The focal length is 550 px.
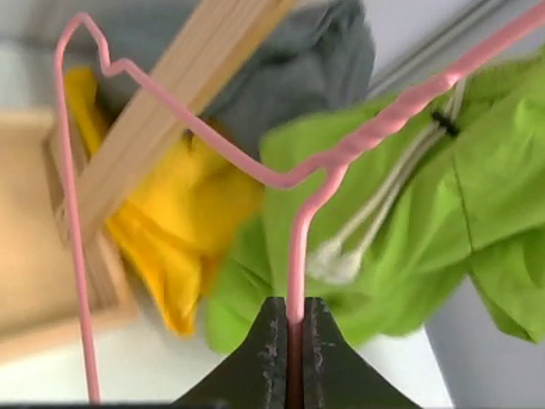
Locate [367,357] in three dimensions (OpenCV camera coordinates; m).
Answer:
(0.143, 0.228, 0.792)

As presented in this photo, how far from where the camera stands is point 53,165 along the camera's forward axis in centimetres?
60.7

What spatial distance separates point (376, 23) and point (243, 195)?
44.9 cm

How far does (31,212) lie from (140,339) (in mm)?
174

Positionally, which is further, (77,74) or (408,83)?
(408,83)

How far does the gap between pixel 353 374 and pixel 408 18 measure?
882 mm

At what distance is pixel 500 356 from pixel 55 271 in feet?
2.30

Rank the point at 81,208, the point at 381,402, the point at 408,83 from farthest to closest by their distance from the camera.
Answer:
the point at 408,83
the point at 81,208
the point at 381,402

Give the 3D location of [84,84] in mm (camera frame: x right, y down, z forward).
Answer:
(-205, -131, 618)

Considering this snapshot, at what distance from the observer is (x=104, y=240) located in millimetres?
561

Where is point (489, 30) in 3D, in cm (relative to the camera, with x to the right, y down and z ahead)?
(35.6, -28.5, 88.5)

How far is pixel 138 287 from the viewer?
607mm

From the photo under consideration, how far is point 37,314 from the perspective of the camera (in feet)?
1.74

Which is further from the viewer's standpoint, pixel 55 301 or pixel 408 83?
pixel 408 83

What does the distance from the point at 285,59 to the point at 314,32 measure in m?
0.06

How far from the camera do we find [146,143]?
0.45m

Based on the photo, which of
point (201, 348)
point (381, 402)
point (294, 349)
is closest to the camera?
point (381, 402)

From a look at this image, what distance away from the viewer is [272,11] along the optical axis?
1.079ft

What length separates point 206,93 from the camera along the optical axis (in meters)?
0.39

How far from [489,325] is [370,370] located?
0.89 m

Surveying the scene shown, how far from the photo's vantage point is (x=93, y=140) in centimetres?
60.4

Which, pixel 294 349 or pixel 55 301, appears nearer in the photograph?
pixel 294 349

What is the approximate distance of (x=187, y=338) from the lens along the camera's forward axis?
61.9 centimetres
